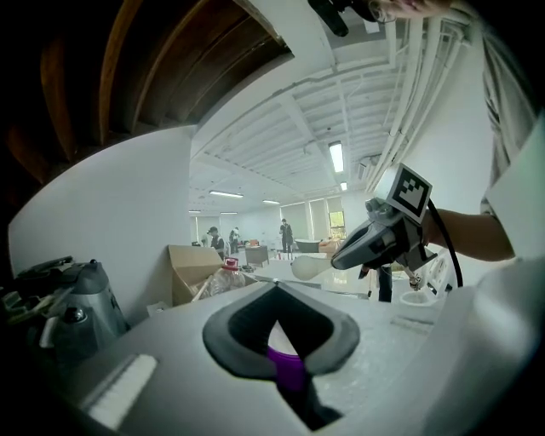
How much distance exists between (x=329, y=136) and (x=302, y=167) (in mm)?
1355

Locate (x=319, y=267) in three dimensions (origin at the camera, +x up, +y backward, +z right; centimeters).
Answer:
(-8.2, -20.4, 8.0)

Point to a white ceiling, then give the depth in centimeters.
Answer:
(280,128), 164.2 centimeters

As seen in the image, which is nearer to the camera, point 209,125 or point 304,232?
point 209,125

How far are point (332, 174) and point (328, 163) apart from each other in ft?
2.502

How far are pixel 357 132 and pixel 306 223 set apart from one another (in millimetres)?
3325

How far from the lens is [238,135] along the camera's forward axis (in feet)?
5.590

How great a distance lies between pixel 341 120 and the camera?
4.749 feet

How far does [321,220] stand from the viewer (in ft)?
14.455

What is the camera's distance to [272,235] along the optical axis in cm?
467.9

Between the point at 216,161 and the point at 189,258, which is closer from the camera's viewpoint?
the point at 189,258

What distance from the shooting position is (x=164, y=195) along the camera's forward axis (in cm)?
99.3

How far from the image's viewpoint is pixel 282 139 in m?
1.898

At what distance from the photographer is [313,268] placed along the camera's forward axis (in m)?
0.207

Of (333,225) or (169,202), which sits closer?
(169,202)

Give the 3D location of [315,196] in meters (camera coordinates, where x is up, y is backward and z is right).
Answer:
(0.843, -4.451, 1.534)

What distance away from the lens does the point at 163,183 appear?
3.220 ft

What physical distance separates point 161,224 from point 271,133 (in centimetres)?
185.5
